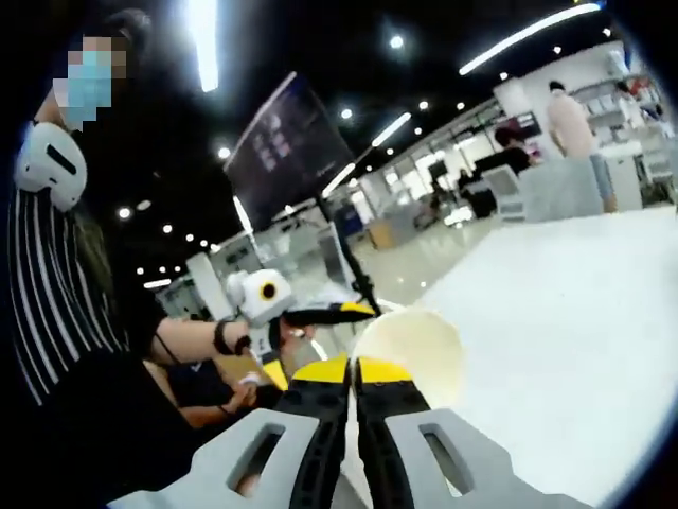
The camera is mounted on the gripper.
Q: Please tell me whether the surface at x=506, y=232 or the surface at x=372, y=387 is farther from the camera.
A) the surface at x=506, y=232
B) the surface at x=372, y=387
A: A) the surface at x=506, y=232
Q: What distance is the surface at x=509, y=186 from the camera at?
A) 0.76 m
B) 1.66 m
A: B) 1.66 m
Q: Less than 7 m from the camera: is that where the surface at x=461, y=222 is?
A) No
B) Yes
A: B) Yes
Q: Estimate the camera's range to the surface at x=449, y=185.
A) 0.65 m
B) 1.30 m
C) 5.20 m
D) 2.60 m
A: C) 5.20 m
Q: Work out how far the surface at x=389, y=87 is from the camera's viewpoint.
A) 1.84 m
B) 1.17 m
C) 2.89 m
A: C) 2.89 m
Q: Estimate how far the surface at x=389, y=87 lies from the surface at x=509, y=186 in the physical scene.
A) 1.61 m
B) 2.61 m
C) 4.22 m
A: B) 2.61 m
